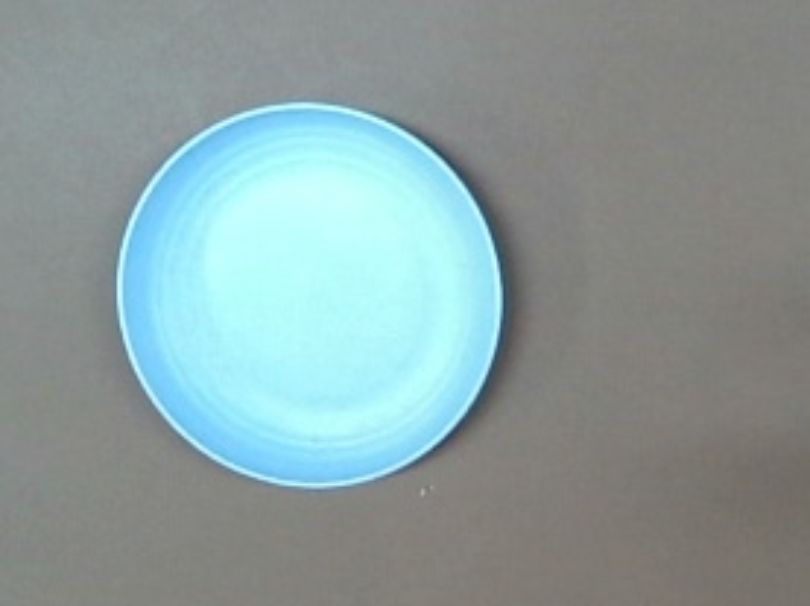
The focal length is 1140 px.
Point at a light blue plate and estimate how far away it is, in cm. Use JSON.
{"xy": [311, 279], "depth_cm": 60.0}
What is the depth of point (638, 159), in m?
0.594
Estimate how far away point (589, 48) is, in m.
0.586
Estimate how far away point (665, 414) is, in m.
0.615
